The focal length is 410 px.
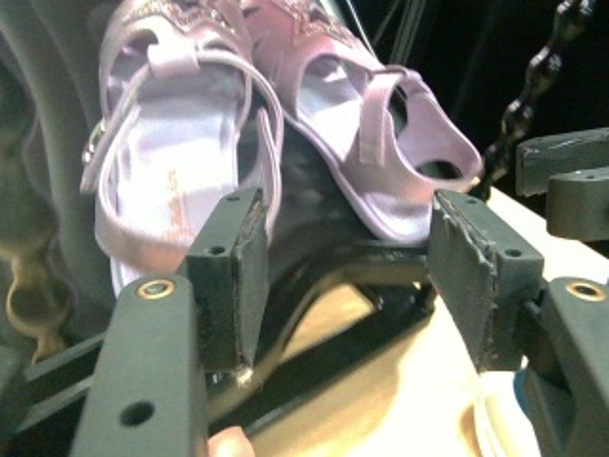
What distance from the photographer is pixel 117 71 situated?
18.4cm

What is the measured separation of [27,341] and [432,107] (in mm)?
210

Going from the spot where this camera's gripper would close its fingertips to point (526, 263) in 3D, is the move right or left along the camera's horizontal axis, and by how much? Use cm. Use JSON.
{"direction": "right", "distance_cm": 2.7}

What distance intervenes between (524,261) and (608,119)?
1229 mm

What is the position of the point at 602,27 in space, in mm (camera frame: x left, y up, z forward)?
(-735, 496, 981)

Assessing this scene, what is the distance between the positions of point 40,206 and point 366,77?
0.176 metres

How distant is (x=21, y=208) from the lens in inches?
3.80

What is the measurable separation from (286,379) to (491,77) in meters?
1.268

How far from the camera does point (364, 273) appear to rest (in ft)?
0.715

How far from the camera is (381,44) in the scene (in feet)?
4.790

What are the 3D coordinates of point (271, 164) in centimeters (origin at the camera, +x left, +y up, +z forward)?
(1.3, 2.5, 16.3)

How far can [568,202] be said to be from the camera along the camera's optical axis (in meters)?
0.137

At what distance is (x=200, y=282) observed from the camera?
0.080 metres

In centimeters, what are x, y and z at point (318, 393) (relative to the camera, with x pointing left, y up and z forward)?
(-0.9, -10.6, 26.5)

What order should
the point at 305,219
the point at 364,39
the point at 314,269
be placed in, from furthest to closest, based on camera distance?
the point at 364,39 > the point at 305,219 > the point at 314,269

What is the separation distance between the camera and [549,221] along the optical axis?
0.147m

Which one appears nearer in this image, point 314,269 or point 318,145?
point 314,269

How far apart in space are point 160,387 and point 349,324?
0.263m

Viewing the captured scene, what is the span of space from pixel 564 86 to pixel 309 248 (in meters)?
1.180

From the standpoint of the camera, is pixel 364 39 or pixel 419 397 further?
pixel 364 39

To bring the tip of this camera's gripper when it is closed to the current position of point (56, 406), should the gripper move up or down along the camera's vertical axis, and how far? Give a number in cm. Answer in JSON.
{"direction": "down", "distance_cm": 2.4}

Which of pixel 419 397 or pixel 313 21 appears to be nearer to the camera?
pixel 313 21

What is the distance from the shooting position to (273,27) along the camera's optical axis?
22.5 centimetres

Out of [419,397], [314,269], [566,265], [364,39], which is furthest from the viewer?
[566,265]

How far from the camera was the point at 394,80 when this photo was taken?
19.8 centimetres

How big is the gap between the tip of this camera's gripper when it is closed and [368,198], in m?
0.121

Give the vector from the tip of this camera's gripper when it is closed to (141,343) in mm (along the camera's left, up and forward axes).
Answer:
(38, -15, -51)
